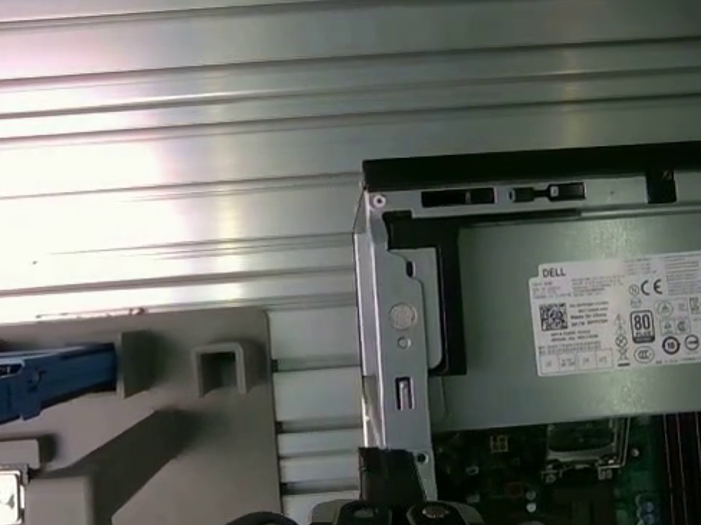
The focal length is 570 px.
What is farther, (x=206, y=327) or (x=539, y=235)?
(x=206, y=327)

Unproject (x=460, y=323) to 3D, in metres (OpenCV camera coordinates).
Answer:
(0.039, 0.022, 0.203)

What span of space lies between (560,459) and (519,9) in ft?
0.979

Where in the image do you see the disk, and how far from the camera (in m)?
(36, 386), 0.242 m

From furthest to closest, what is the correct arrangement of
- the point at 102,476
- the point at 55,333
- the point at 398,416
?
the point at 55,333
the point at 102,476
the point at 398,416

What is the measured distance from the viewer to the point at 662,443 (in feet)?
1.154

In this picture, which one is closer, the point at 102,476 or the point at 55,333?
the point at 102,476

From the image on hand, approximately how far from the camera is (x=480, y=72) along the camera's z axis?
384 millimetres

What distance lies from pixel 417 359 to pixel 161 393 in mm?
224

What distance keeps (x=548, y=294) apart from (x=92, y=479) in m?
0.193

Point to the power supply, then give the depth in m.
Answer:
(510, 392), 0.214 m

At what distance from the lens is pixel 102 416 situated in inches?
14.20

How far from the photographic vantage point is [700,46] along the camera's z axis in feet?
1.271

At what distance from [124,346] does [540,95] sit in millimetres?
312

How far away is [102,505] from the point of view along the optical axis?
0.232m

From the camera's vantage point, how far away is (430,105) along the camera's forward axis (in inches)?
15.04

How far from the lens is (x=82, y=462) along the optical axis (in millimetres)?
247

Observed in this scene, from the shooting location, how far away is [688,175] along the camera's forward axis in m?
0.209

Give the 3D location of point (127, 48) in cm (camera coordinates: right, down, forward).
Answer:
(-15.1, -14.5, 38.0)

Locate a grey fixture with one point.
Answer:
[181,481]
